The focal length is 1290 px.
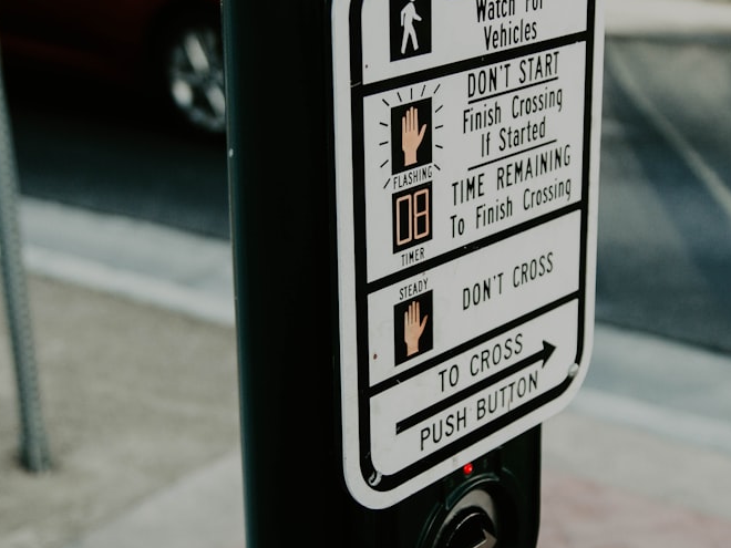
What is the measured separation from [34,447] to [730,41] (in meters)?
6.80

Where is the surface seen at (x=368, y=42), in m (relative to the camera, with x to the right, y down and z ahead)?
(0.00, -0.23, 1.30)

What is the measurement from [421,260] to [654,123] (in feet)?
21.7

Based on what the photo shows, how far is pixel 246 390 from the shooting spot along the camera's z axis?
1507 millimetres

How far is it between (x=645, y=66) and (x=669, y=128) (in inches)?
52.1

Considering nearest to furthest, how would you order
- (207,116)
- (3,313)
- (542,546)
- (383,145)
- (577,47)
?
(383,145), (577,47), (542,546), (3,313), (207,116)

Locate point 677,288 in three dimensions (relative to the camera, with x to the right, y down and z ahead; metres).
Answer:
(1.40, 0.06, 5.74)

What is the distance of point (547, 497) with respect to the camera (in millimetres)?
4015

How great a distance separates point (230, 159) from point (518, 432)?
524mm

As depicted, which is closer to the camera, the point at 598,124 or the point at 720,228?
the point at 598,124

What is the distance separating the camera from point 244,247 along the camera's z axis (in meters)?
1.45

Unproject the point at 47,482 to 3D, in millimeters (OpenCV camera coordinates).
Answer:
(-1028, 673, 4222)

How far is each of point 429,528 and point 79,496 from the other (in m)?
2.80

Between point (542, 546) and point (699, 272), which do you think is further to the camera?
point (699, 272)

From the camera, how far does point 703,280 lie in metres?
5.79

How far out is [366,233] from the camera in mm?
1359

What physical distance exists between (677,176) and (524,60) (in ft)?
18.6

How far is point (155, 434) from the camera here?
4506 mm

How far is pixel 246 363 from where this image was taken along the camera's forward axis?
1492mm

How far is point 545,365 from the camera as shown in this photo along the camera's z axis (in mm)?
1695

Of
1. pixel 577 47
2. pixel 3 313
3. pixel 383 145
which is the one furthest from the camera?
pixel 3 313

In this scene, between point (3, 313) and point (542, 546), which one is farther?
point (3, 313)

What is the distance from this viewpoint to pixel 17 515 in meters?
4.03
